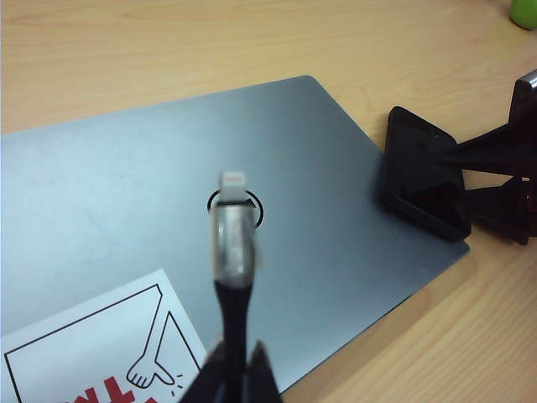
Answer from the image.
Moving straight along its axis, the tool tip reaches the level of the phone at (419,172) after 241 millimetres.
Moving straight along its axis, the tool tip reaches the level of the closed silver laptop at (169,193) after 165 millimetres.
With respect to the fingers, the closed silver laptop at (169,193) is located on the left.
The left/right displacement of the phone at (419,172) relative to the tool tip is 133 millimetres right.
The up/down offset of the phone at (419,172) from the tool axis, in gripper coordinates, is 60 millimetres down.
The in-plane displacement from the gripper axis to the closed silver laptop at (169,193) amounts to 65 millimetres left and 42 millimetres down.
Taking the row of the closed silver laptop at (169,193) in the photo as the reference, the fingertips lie below it.
